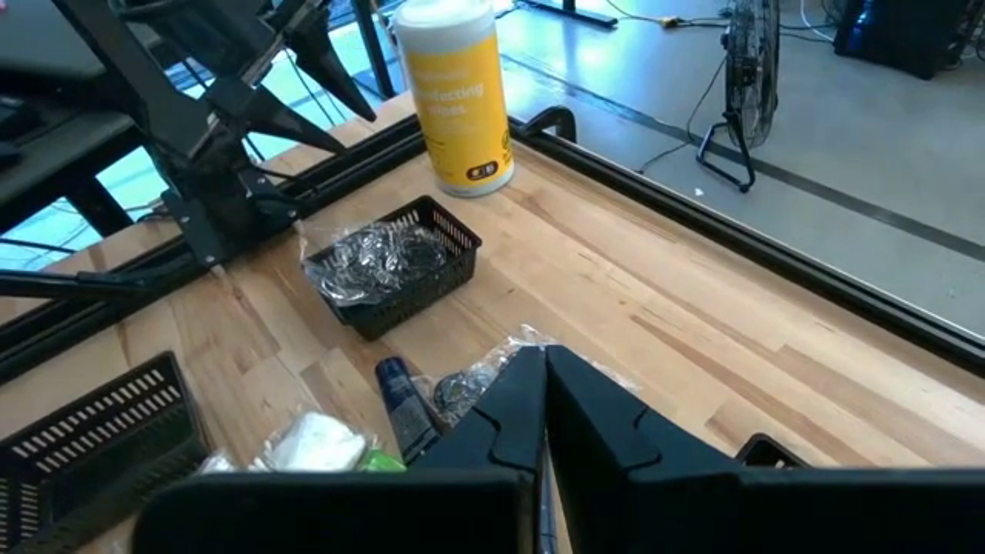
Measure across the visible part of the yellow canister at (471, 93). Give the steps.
Physical span ~ 9.7 cm
Endpoints: (416, 101), (502, 90)
Span in pixels = sqrt((502 - 416)**2 + (101 - 90)**2) = 87 px
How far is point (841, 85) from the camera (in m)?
2.34
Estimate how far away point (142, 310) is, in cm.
57.4
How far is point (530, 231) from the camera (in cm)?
58.3
